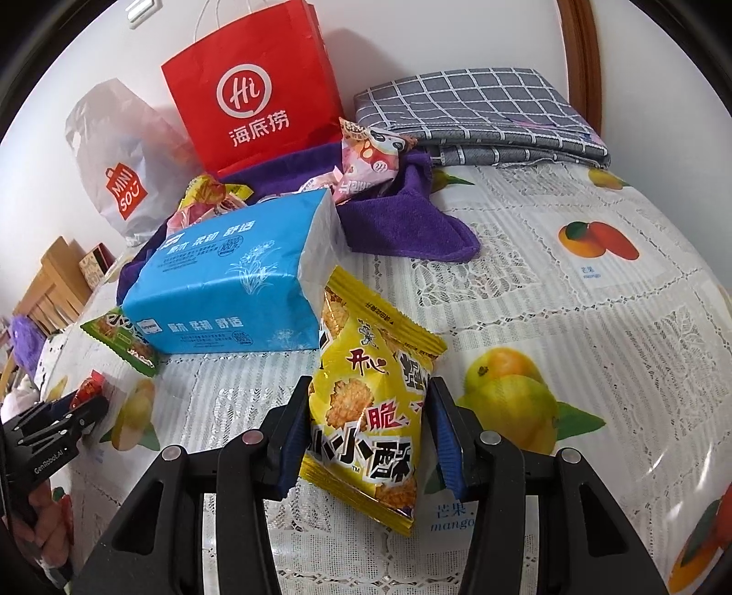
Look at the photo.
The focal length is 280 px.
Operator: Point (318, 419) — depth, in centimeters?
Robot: 9.2 cm
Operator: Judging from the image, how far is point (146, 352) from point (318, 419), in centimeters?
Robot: 17.2 cm
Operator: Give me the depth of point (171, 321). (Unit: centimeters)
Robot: 14.8 cm
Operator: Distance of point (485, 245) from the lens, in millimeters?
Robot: 186 mm
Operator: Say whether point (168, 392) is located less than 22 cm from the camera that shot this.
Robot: yes
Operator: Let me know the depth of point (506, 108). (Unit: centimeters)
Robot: 29.6 cm
